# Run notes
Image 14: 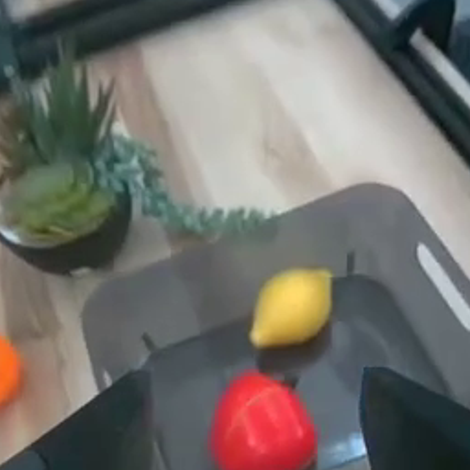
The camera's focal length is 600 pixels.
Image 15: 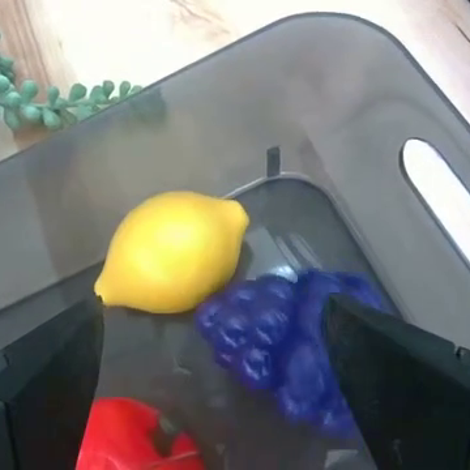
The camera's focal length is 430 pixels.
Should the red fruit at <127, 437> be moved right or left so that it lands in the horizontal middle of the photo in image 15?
Right
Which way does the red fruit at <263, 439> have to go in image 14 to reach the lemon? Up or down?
Up
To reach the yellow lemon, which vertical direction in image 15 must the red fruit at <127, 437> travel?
Up
